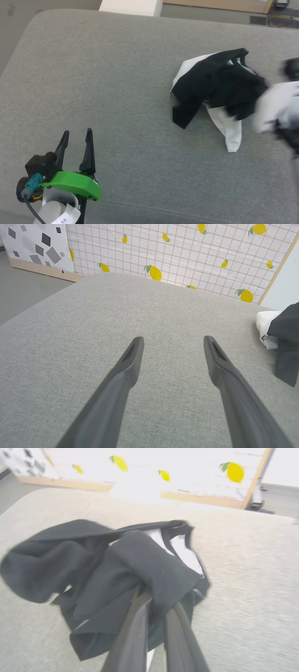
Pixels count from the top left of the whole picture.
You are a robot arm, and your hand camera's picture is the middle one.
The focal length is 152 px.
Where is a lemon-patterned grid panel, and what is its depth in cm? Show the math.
Location: (171, 255)
Edges: (73, 264), (284, 264)
Size in the image = 284 - 73 = 211 px
True size: about 125.3 cm
Depth = focal length * true size / size in the image = 152 * 125.3 / 211 = 90.3 cm
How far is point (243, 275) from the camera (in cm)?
86.1
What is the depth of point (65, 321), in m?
0.252
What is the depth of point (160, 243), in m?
0.832
